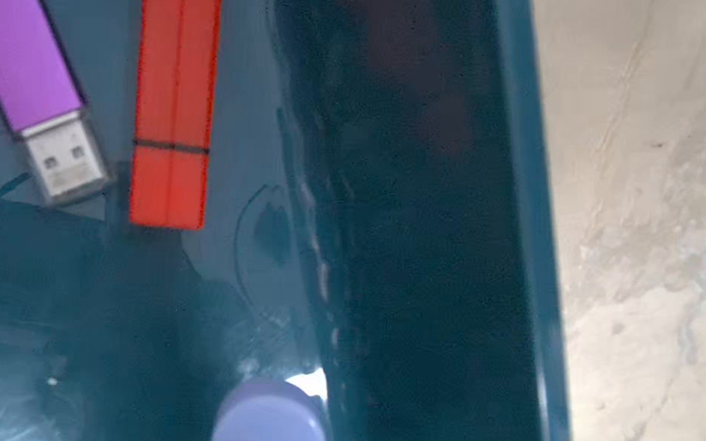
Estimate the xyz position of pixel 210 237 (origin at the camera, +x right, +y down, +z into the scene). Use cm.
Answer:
(-3.4, 0.4, 11.5)

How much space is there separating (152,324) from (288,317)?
0.033m

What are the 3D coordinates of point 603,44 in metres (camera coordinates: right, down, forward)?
(0.066, -0.043, 0.155)

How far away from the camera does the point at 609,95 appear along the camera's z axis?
15.7cm

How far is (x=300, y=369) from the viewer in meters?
0.124

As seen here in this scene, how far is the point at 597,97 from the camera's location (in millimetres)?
156

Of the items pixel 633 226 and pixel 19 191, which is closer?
pixel 19 191

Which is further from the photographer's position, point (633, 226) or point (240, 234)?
point (633, 226)

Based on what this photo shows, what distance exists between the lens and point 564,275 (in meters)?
0.157

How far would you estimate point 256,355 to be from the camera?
119 mm

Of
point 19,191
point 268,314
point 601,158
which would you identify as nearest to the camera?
point 19,191

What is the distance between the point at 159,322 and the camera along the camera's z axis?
0.363 ft

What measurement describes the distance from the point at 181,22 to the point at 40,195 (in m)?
0.046

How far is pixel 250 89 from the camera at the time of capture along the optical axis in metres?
0.117

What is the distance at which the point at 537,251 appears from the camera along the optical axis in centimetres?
8.1

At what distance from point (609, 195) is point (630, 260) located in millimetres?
21

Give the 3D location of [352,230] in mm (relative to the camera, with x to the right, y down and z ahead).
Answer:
(-1, 3, 123)

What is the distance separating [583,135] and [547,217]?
0.084 m

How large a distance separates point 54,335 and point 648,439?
183mm

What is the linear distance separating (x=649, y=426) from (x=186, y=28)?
0.587ft

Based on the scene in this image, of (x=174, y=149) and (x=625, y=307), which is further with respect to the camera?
(x=625, y=307)

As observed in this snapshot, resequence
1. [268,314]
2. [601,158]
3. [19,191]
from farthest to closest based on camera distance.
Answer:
[601,158]
[268,314]
[19,191]

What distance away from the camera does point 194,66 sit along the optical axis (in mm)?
108
